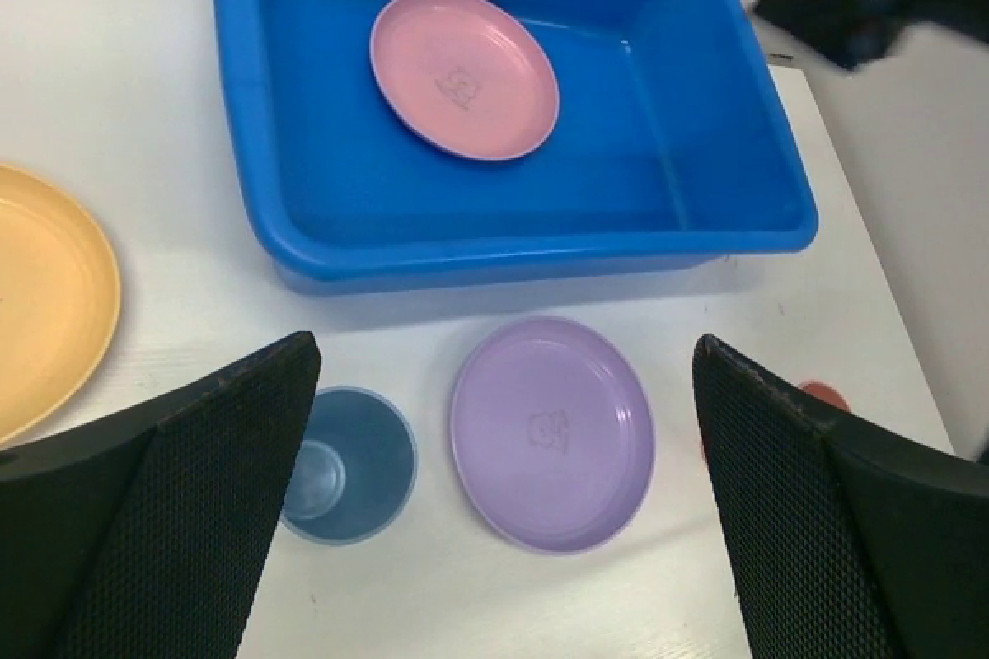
[INFO] the blue cup vs the lilac plate at 551,419 closer to fingers: the blue cup
[INFO] sideways offset of the yellow plate at 60,280 from fingertips: left 31 cm
[INFO] gripper advance to level with the yellow plate at 60,280: 19 cm
